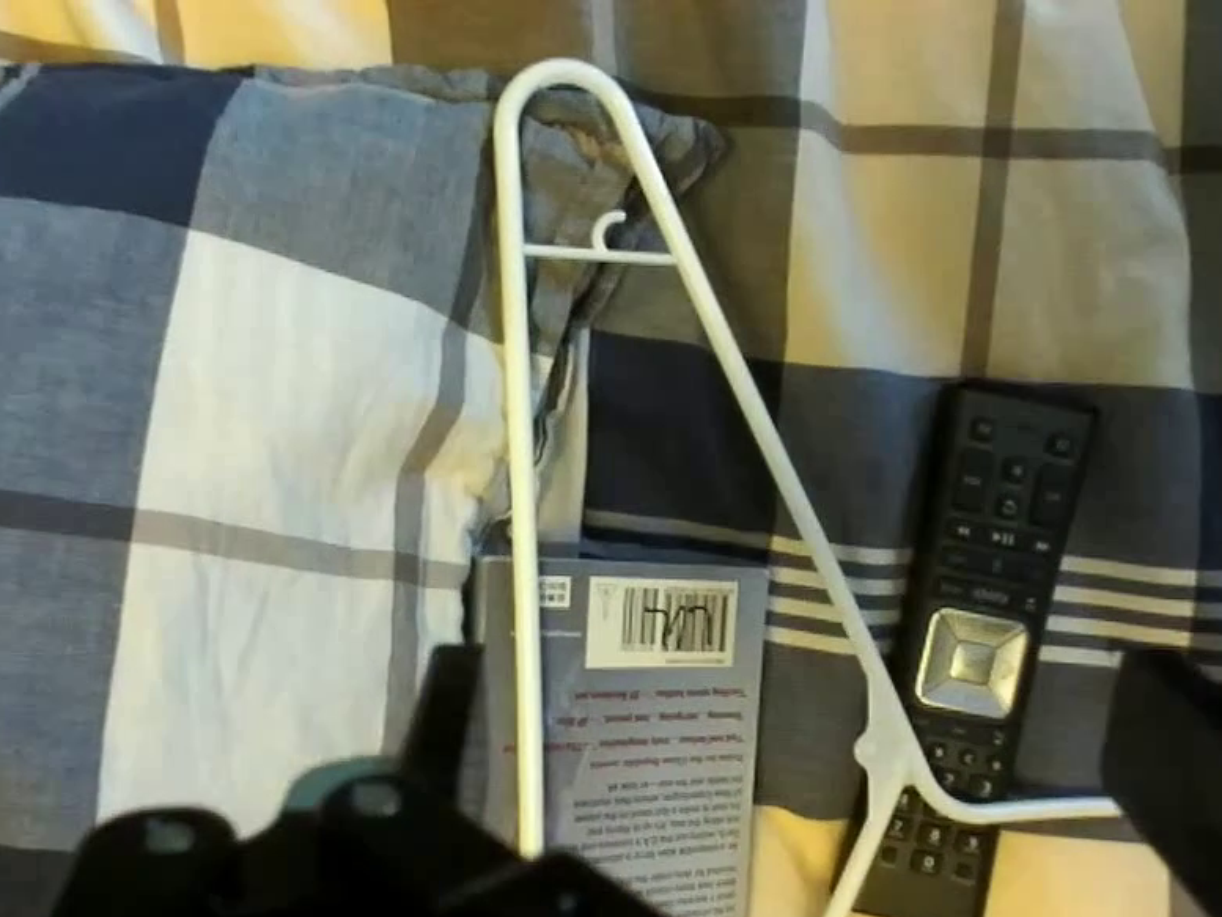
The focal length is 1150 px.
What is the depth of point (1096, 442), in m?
0.394
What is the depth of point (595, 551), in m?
0.396
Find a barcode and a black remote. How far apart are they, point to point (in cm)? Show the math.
Barcode: at (659, 623), depth ≈ 37.2 cm
Black remote: at (1008, 453), depth ≈ 38.7 cm
Gap in the image plane ≈ 13.1 cm
Depth gap = 38.7 − 37.2 = 1.5 cm
Straight-line distance = √(gap in the image plane² + depth gap²) = √(13.1² + 1.5²) = 13.2 cm
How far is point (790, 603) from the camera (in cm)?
40.5
